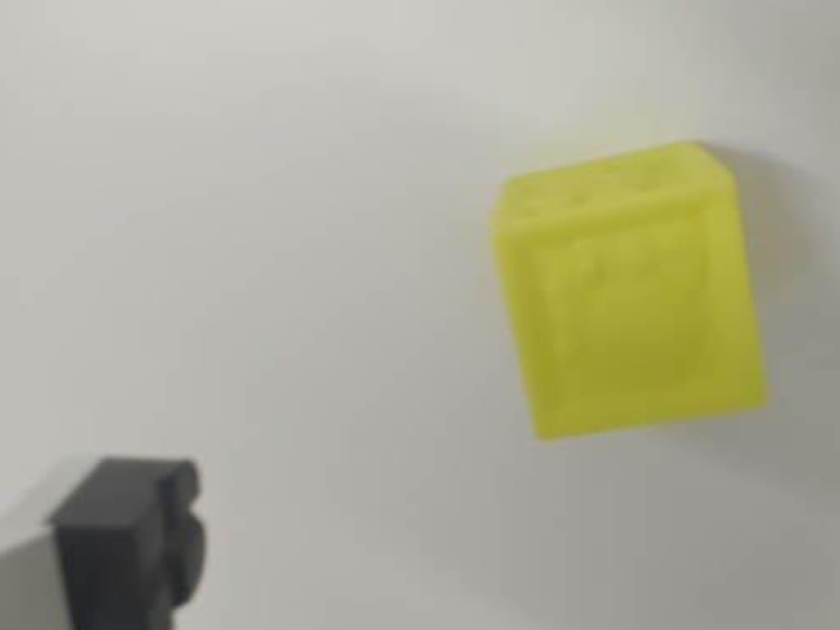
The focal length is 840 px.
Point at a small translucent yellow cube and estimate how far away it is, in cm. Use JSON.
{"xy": [620, 254], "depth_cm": 18.9}
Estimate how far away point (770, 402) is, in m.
0.252
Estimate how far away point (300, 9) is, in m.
0.222
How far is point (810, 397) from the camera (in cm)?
25.1
